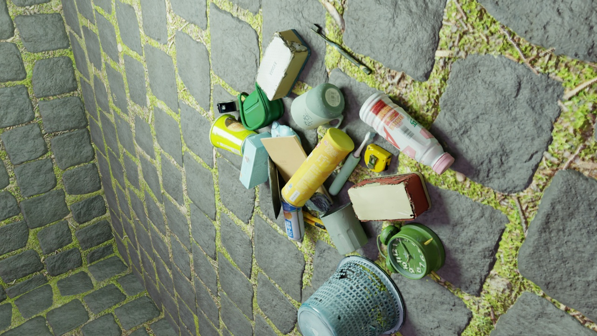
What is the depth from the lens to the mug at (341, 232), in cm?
106.1
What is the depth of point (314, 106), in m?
0.929
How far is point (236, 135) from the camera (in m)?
1.222
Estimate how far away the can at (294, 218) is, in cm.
119.5
